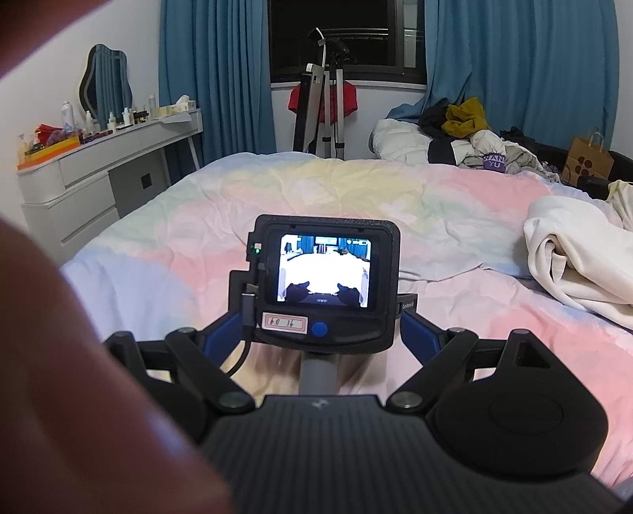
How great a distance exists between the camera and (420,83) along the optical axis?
1.535 meters

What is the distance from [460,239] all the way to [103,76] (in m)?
1.904

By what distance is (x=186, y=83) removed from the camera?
163.1cm

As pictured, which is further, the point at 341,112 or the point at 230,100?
the point at 230,100

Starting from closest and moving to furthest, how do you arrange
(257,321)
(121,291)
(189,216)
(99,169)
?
1. (257,321)
2. (121,291)
3. (189,216)
4. (99,169)

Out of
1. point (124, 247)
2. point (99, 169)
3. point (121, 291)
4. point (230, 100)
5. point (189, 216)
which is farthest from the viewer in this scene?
point (230, 100)

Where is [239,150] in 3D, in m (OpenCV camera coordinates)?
(-0.562, -0.651, 1.857)

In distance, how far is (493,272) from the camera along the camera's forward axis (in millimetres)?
363

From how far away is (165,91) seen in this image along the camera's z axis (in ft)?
5.383

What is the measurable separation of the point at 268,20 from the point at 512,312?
201.7 cm

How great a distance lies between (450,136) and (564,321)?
45.19 inches

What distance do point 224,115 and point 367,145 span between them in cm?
96.0

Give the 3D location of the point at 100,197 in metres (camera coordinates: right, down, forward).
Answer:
(-0.975, -0.219, 1.006)

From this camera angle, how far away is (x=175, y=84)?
1630 millimetres

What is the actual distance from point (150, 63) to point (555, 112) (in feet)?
8.828

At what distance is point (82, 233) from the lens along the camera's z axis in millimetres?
952

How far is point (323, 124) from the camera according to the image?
154.4 centimetres

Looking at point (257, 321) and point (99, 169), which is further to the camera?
point (99, 169)

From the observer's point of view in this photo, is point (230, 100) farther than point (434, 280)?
Yes

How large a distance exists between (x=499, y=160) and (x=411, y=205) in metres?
0.821

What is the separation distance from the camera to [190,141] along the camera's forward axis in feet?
5.701

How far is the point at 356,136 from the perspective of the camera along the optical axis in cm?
172.2

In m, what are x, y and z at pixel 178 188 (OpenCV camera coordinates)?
(-0.331, -0.135, 0.609)
